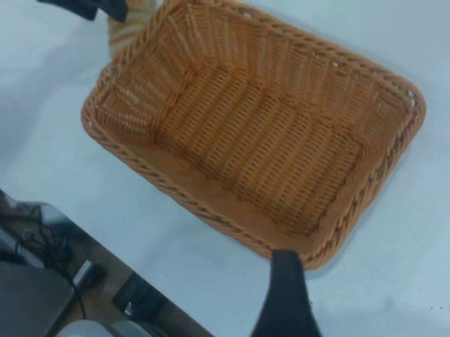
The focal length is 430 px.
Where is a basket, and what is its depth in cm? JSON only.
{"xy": [266, 126], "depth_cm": 47.7}
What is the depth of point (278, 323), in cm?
8.8
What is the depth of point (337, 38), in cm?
50.3
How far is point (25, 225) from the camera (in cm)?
141.2
